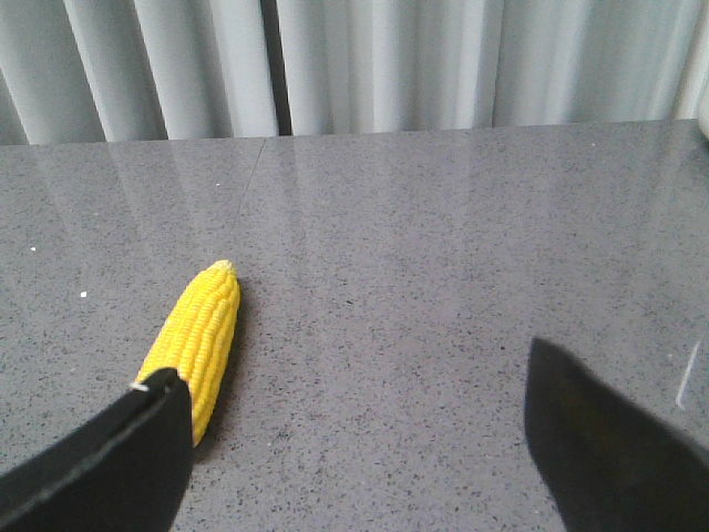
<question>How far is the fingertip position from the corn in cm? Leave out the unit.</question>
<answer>26.0</answer>
